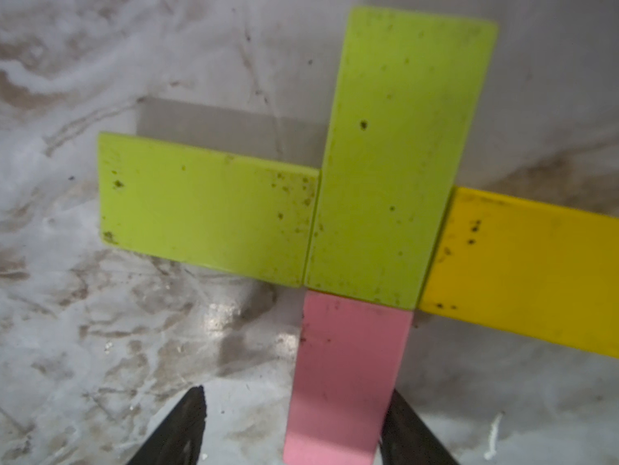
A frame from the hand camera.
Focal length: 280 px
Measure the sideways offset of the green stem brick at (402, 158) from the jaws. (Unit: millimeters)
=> Right: 24 millimeters.
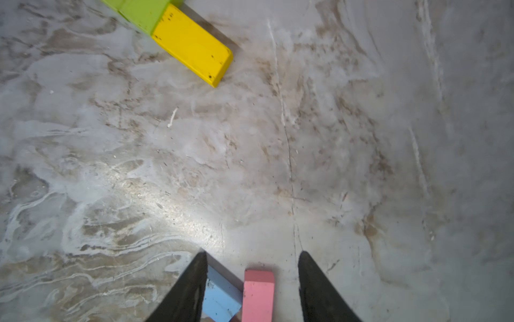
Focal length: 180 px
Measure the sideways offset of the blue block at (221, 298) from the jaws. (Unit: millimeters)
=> Left: 31 millimeters.
